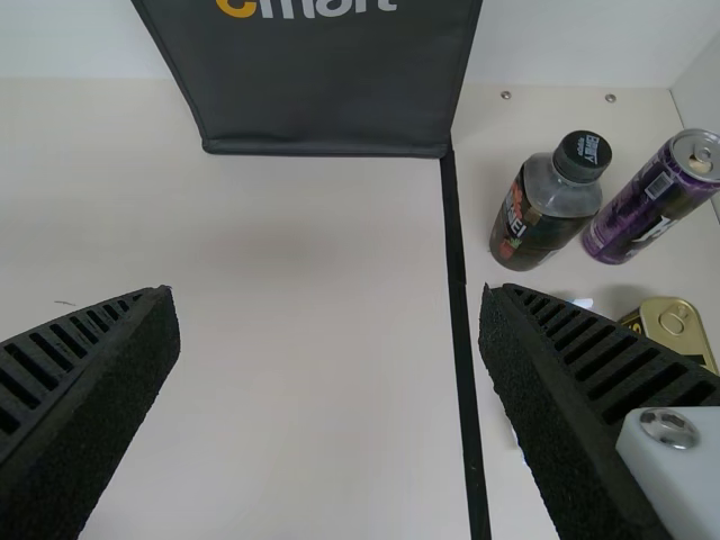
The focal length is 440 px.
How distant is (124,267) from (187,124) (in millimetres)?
205

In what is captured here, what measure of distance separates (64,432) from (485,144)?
0.56 m

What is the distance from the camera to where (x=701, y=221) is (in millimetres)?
520

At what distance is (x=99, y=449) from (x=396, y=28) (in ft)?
1.32

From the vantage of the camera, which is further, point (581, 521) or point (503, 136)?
point (503, 136)

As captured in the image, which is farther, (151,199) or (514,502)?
(151,199)

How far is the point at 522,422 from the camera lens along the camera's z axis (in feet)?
0.29

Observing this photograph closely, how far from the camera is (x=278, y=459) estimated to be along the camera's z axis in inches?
15.76

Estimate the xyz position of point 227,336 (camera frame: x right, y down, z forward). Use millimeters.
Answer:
(-135, 68, 447)

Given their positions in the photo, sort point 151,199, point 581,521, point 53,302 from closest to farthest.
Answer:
1. point 581,521
2. point 53,302
3. point 151,199

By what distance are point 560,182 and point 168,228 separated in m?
0.41

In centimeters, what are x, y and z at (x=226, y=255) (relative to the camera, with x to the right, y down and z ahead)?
(-14.7, -1.5, 48.5)

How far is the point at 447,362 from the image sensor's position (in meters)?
0.44

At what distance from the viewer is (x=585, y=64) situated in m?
0.58

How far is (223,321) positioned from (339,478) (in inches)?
7.52

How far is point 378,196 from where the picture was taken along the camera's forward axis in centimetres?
52.2

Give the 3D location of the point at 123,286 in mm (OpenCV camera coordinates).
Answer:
(-253, 18, 468)

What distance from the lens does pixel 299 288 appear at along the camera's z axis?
0.47 m

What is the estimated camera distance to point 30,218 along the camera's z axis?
0.50 metres

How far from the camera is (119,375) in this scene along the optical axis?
0.08m

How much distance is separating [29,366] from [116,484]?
38.8cm

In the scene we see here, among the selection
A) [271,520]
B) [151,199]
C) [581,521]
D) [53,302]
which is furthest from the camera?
[151,199]

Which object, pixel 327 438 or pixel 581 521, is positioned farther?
pixel 327 438
